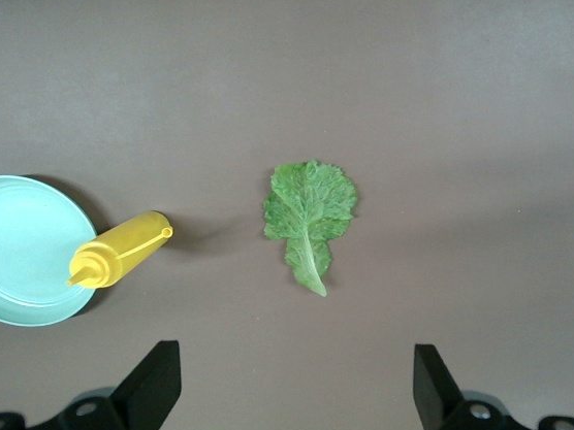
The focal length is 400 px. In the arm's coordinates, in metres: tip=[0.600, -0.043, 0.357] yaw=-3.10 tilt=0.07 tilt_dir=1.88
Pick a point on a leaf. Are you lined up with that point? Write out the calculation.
Leaf: pixel (311, 200)
Spot straight below the gripper: (310, 206)
Error right in the picture ≈ 0.001 m
Error up in the picture ≈ 0.007 m
Picture right, in the arm's axes = (cos(yaw), sin(yaw)) = (cos(-3.10), sin(-3.10)) = (-0.999, -0.042)
Picture up, in the arm's axes = (-sin(yaw), cos(yaw)) = (0.042, -0.999)
Move = error right × picture right + error up × picture up = 0.001 × (-0.999, -0.042) + 0.007 × (0.042, -0.999) = (-0.001, -0.007) m
Goal = tip + move = (0.600, -0.043) + (-0.001, -0.007) = (0.599, -0.050) m
Distance to move = √((-0.001)² + (-0.007)²) = 0.007 m
Lined up (within 0.02 m)? 0.007 < 0.02, so yes
